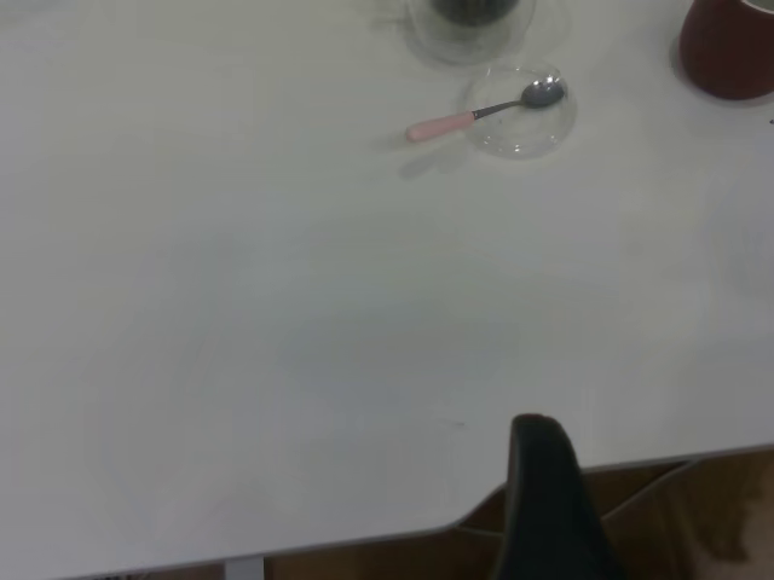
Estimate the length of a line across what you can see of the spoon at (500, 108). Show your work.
Actual span ~ 12.9 cm
Opposite edges: (411, 141), (563, 86)
Apparent span = sqrt((563 - 411)**2 + (141 - 86)**2) = 162 px
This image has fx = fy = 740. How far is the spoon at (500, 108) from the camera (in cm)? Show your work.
Depth = focal length * actual span / apparent span = 740 * 12.9 / 162 = 58.9 cm
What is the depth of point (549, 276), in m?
0.52
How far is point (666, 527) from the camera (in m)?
1.17
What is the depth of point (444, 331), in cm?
50.4
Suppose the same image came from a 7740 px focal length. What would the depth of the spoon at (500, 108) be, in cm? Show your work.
Depth = focal length * actual span / apparent span = 7740 * 12.9 / 162 = 616.3 cm
